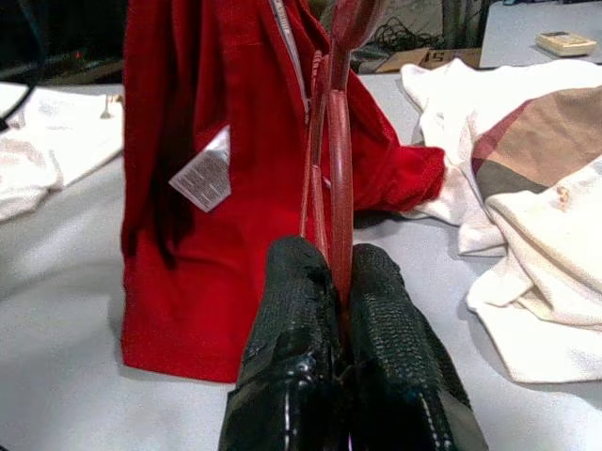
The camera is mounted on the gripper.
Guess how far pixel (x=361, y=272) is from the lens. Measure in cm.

Approximately 7.8 cm.

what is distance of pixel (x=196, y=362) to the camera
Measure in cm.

22.5 cm, roughly.

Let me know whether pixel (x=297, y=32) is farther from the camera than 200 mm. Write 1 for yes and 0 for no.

1

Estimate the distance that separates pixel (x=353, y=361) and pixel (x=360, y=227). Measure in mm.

Approximately 251 mm.

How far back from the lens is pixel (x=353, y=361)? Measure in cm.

That's 6.5 cm.

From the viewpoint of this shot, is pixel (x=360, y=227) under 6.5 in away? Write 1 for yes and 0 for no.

0

